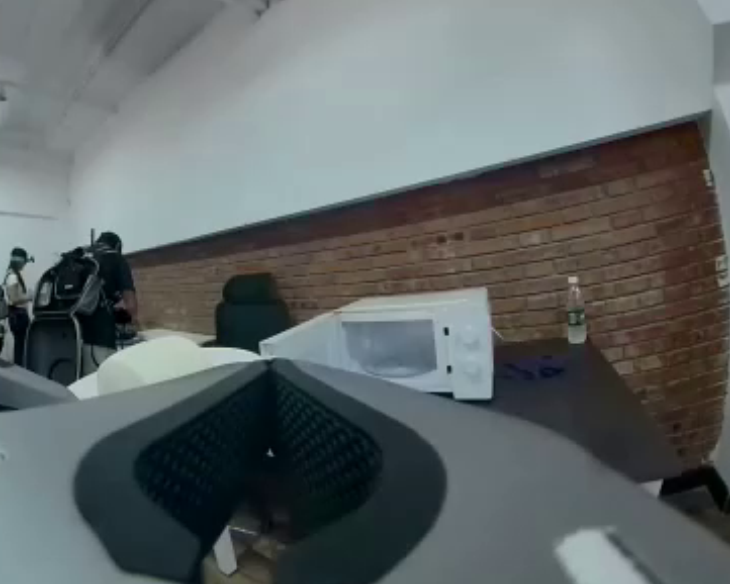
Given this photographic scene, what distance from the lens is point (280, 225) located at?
1.627 metres

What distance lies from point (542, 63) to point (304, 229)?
4.280ft

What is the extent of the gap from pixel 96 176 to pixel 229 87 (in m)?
2.463

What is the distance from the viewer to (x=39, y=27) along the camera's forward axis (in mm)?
821

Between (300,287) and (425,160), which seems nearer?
(425,160)

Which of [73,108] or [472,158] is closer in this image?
[472,158]

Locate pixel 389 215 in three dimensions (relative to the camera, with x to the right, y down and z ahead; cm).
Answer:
(11.7, -34.1, 137.8)

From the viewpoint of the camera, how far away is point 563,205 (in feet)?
3.649

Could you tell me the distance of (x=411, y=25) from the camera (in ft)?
3.449

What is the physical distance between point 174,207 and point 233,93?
3.020 ft

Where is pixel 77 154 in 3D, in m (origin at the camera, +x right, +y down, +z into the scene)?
(-4.020, -1.781, 2.775)

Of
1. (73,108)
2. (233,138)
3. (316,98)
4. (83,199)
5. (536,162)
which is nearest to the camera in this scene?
(536,162)

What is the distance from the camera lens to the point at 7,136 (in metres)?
1.887

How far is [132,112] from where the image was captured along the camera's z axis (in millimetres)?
2015

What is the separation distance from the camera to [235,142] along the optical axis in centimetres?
152.2

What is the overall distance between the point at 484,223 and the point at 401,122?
0.531 metres

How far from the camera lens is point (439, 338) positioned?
34.45 inches

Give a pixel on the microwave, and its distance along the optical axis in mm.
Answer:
(409,338), 952 mm
